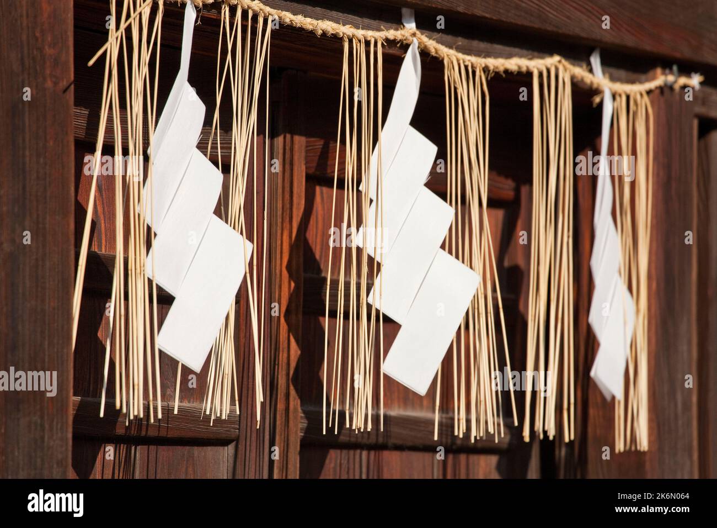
In this image, the depth of the white hanging ribbon located at (606, 274) is roughly 1.36 m.
From the viewpoint of this photo, the folded white paper streamer located at (413, 245) is 1.22 m away.
In the real scene, the spot at (298, 93) and the white hanging ribbon located at (606, 274) are separated by 0.38 m, point to point.
The depth of the spot at (298, 93) is 1.28 m.
The estimated distance from the spot at (318, 142) to the folded white paper streamer located at (413, 245) is 0.17 m.
The camera's distance to the spot at (318, 142) comes out to 1.30 m.
Looking through the camera, the spot at (45, 137) is about 1.05 m away.
